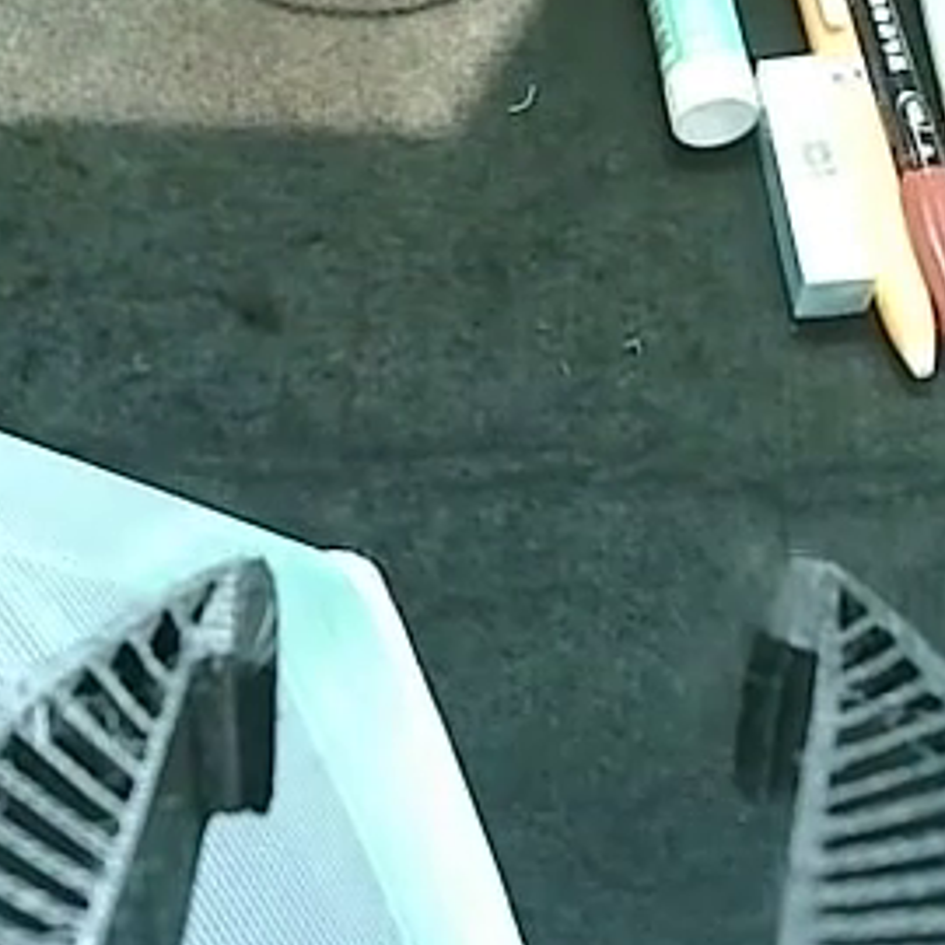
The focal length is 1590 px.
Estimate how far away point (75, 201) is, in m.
0.39
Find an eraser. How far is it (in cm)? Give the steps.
Position in the image: (813, 190)
Edge pixels: (768, 190), (855, 183)
Size in pixels = sqrt((855 - 768)^2 + (190 - 183)^2) = 87 px
Actual size: about 1.9 cm
Distance = focal length * actual size / size in pixels = 1590 * 1.9 / 87 = 34.7 cm
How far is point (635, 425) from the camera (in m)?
0.34
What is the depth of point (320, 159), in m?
0.38
